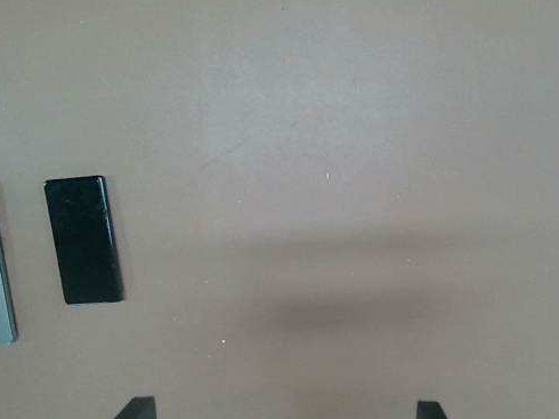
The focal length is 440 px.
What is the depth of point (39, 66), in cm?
51.1
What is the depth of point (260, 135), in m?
0.525
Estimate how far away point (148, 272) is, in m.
0.557
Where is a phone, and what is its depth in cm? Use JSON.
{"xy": [84, 238], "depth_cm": 54.2}
